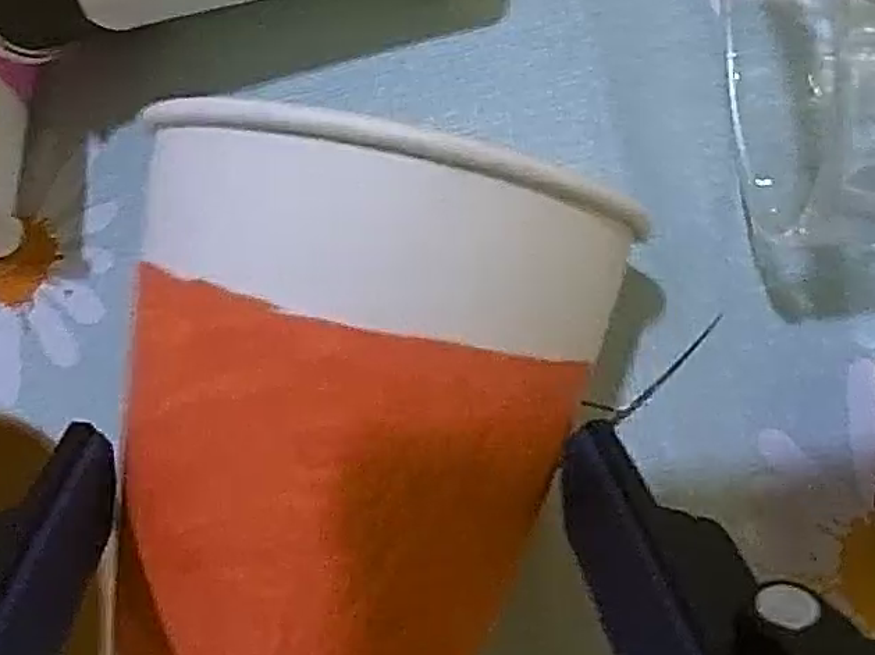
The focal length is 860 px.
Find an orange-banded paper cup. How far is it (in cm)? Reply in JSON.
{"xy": [376, 312], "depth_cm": 8.9}
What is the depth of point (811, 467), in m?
0.131
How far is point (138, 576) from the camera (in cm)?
10.5
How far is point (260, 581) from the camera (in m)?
0.095
